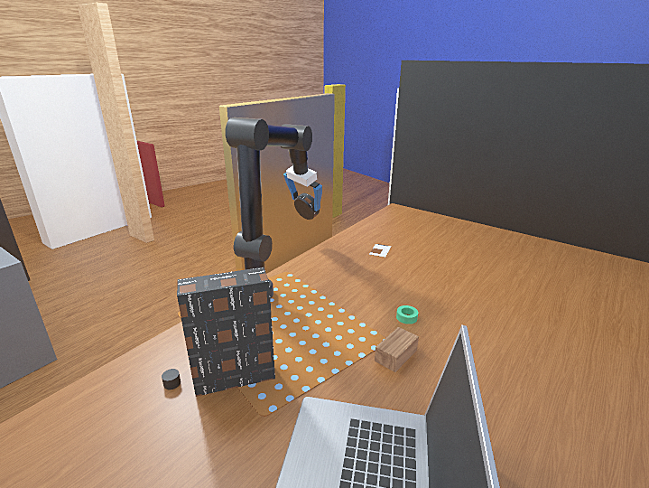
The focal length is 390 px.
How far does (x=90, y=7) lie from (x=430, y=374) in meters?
2.595

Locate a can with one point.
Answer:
(305, 206)

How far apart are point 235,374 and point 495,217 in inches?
45.35

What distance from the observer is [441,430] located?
577 mm

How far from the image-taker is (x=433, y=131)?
1518 millimetres

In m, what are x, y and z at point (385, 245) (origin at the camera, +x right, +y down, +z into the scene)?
(0.209, 0.004, 1.349)

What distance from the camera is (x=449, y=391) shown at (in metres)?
0.583

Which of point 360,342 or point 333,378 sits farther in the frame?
point 360,342

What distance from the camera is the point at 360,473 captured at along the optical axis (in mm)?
598

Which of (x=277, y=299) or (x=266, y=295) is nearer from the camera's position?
(x=266, y=295)

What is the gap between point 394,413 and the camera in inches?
27.61

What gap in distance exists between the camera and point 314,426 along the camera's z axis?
0.676 meters

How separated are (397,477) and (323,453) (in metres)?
0.119

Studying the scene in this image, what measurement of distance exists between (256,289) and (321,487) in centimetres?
32.0

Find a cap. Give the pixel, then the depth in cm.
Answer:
(171, 379), 75.6 cm

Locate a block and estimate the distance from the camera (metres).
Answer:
(396, 349), 0.813 metres

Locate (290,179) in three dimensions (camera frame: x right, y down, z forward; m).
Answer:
(-0.108, -0.202, 1.238)

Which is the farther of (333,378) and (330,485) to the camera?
(333,378)

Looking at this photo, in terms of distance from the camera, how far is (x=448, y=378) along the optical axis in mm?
609

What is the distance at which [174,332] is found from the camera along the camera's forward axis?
3.022ft
